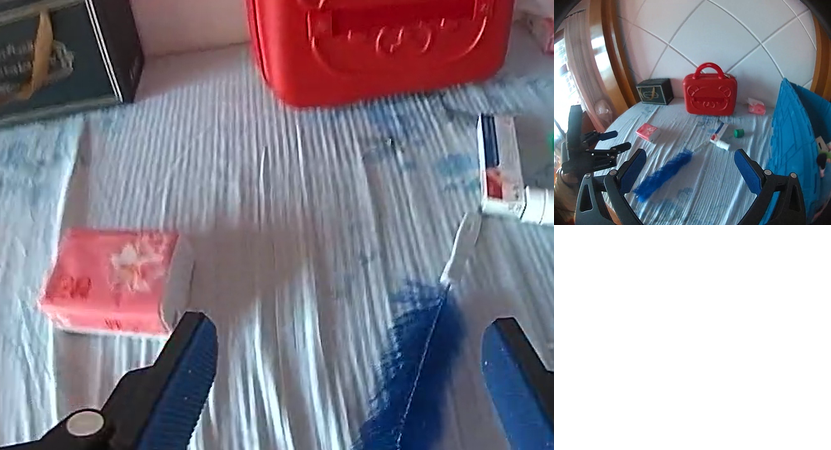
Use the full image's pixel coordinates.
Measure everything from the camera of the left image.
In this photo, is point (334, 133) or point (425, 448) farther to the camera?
point (334, 133)

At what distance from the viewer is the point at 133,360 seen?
401 millimetres

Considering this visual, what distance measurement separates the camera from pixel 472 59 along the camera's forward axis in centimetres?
52.9

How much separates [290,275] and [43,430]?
254mm

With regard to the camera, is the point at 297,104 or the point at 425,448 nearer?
the point at 425,448

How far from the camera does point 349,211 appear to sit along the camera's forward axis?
1.566ft

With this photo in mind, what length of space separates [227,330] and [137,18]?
48.2 cm

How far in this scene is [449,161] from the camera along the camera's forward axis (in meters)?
0.504

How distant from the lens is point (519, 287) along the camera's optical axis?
39.9 centimetres

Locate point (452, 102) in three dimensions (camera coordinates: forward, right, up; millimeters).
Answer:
(568, 208, 146)

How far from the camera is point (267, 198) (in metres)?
0.501

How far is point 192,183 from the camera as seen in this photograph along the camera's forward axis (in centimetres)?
52.8

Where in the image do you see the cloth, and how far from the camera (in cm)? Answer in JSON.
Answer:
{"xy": [264, 196], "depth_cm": 50.3}

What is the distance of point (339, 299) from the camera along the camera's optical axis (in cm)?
41.8

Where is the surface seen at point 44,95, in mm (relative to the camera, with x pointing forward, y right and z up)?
(604, -309, 162)

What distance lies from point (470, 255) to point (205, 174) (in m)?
0.281

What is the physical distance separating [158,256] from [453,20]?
382 mm
